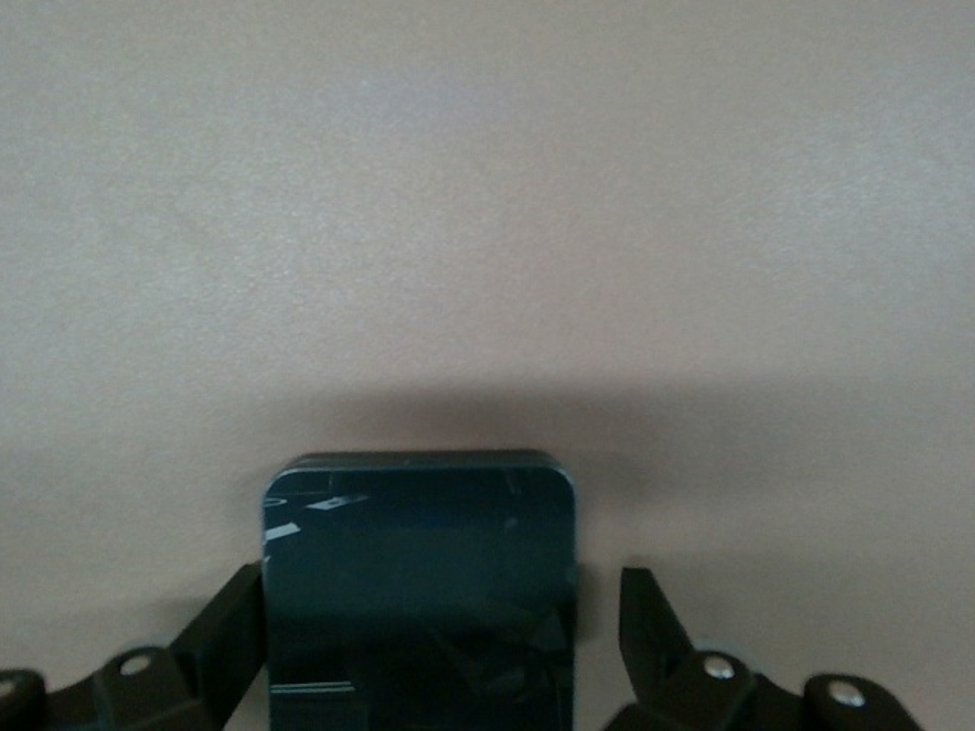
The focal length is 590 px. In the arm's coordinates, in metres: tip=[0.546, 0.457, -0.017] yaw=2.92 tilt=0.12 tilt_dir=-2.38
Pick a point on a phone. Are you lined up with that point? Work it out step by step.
Phone: pixel (421, 567)
Spot straight below the gripper: (452, 582)
Offset right in the picture ≈ -0.007 m
Offset up in the picture ≈ 0.015 m
Picture right, in the arm's axes = (cos(yaw), sin(yaw)) = (cos(2.92), sin(2.92)) = (-0.976, 0.220)
Picture up, in the arm's axes = (-sin(yaw), cos(yaw)) = (-0.220, -0.976)
Move = offset right × picture right + offset up × picture up = -0.007 × (-0.976, 0.220) + 0.015 × (-0.220, -0.976) = (0.004, -0.016) m
Target = tip + move = (0.546, 0.457) + (0.004, -0.016) = (0.550, 0.441) m
Distance to move = √(0.004² + (-0.016)²) = 0.016 m
Lined up (within 0.02 m)? 0.016 < 0.02, so yes
